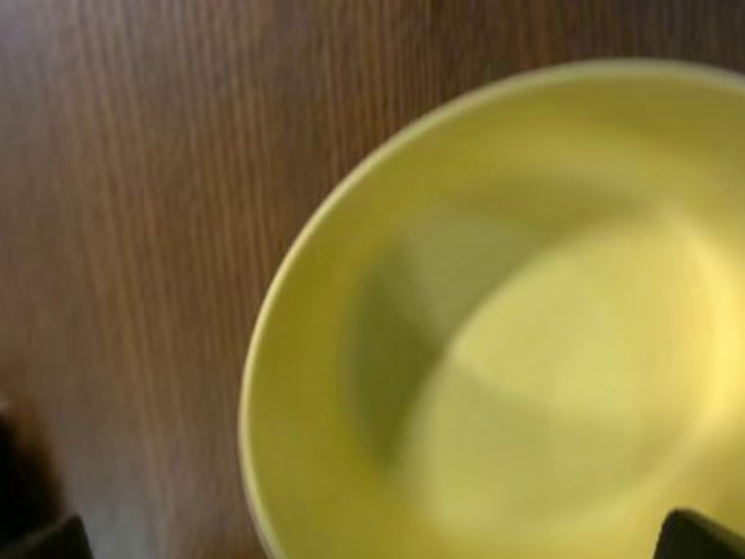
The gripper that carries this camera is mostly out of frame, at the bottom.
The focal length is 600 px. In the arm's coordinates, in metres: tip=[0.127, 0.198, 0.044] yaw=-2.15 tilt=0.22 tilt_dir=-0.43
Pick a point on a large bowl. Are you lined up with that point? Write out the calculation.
Large bowl: at (607, 325)
Where the gripper would land: (386, 416)
Offset right in the picture ≈ 0.053 m
Offset up in the picture ≈ 0.024 m
Picture right, in the arm's axes = (cos(yaw), sin(yaw)) = (cos(-2.15), sin(-2.15)) = (-0.547, -0.837)
Picture up, in the arm's axes = (-sin(yaw), cos(yaw)) = (0.837, -0.547)
Move = offset right * picture right + offset up * picture up = 0.053 * (-0.547, -0.837) + 0.024 * (0.837, -0.547) = (-0.009, -0.057) m
Goal = tip + move = (0.127, 0.198) + (-0.009, -0.057) = (0.118, 0.141) m
Distance to move = sqrt((-0.009)^2 + (-0.057)^2) = 0.058 m
Lined up (within 0.02 m)? 0.058 >= 0.02, so no
